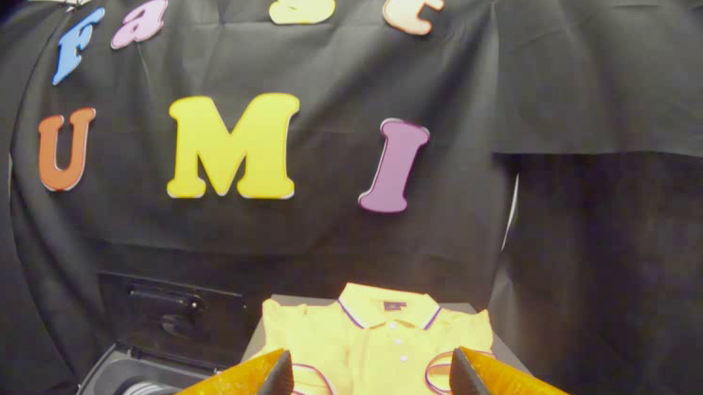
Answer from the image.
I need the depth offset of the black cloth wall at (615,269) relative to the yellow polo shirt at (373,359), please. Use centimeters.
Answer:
7.9
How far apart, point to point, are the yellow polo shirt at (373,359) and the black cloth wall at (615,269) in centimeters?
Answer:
49.4
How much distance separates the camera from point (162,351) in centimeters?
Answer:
48.8
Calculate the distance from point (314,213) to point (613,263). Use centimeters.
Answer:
72.1
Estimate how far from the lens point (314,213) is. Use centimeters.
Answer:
80.0
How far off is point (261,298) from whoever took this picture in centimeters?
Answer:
83.0
